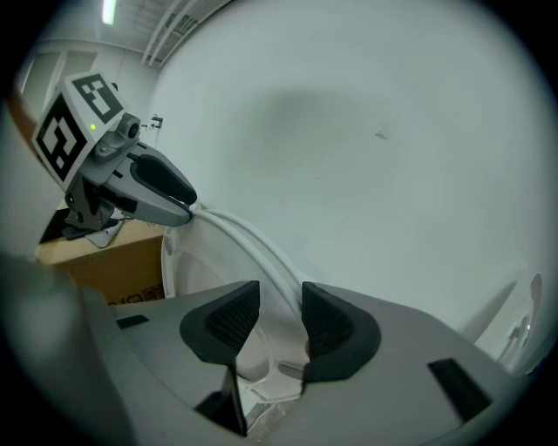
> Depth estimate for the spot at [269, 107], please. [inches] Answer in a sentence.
From where the picture was taken, the spot at [269, 107] is about 13.1 in away.
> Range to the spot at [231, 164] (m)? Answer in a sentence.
The spot at [231, 164] is at a depth of 0.432 m.
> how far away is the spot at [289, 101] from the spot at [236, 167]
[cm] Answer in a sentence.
Going straight from the spot at [236, 167] to the spot at [289, 101] covers 26.5 cm.
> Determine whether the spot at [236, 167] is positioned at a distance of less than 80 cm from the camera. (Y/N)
Y
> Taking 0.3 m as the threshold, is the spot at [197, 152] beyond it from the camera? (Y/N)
Y
